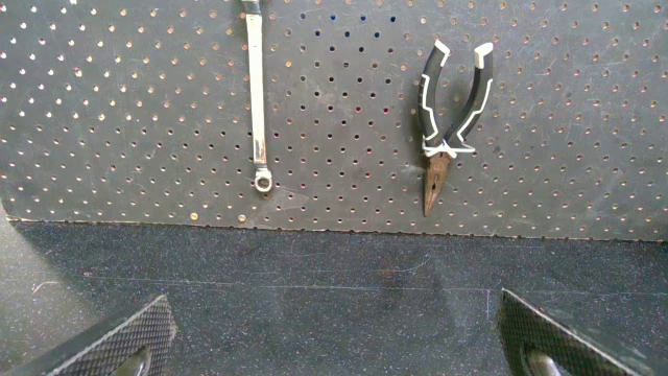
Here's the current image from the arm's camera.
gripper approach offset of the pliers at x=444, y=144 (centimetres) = 22
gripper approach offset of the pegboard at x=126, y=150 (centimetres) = 24
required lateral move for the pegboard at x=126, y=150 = left
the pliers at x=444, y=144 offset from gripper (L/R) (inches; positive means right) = +4
